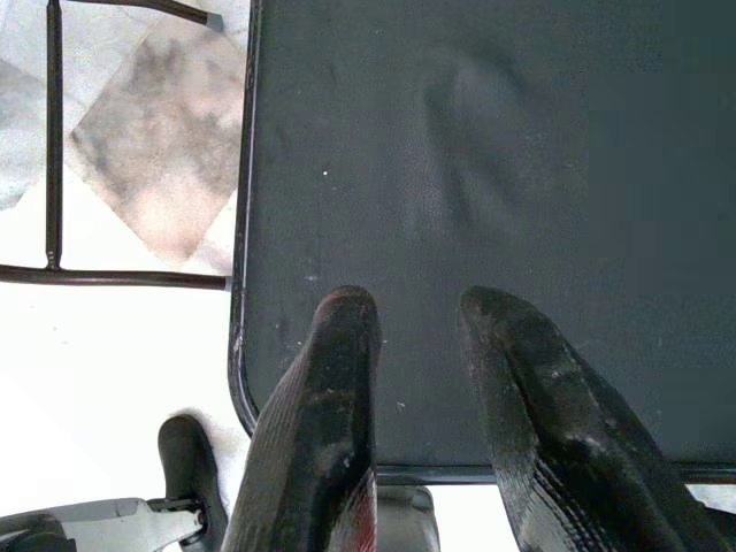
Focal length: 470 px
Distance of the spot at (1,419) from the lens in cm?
69.7 centimetres
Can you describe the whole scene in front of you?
A dark, flat surface with a thin rim and a slight raised crease takes up most of the view, and your two black fingers reach over it from below. To the left is a bright floor with some marbled diamond-shaped patterning, along with dark metal tubing. In the lower left corner there is also a black, rounded piece attached to a light grey part.
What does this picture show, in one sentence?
Your two dark gripper fingers are held over a broad black surface with a rounded corner and a dark rim, with a pale floor visible beside it.
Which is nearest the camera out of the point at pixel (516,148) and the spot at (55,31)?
the point at pixel (516,148)
